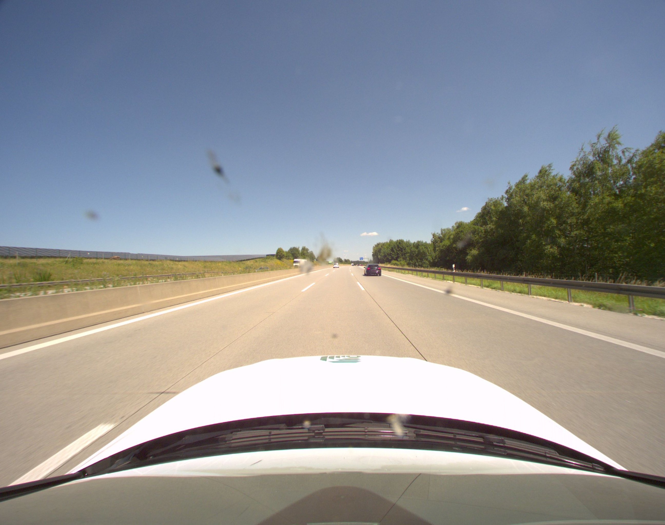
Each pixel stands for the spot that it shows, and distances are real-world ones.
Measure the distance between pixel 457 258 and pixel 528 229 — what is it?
44.6ft

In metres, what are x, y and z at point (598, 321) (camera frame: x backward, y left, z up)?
(-6.08, -6.39, -1.47)

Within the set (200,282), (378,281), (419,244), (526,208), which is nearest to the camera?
(200,282)

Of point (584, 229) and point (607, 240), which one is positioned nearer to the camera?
point (607, 240)

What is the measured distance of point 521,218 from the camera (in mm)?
33260

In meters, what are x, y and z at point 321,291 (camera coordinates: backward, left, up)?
(-13.53, 0.83, -1.65)

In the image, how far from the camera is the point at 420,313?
7433 mm

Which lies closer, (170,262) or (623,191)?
(623,191)

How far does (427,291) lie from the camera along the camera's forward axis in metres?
13.3

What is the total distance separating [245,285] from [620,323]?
55.2ft

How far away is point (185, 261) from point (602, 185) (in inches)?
2563

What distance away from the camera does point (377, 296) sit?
1133cm

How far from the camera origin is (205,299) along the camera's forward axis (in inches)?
439

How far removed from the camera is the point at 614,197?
21911mm

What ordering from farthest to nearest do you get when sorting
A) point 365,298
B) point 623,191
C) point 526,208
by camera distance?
point 526,208, point 623,191, point 365,298

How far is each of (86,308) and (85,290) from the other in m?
0.64

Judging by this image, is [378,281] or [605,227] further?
[605,227]

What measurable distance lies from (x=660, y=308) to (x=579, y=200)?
2085 centimetres

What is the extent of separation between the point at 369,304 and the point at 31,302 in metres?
8.67

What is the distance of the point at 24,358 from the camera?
4.17m

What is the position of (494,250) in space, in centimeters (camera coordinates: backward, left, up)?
(-3631, -2289, 156)

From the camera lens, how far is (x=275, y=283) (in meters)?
19.8

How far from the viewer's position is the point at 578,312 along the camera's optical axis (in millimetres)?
7235
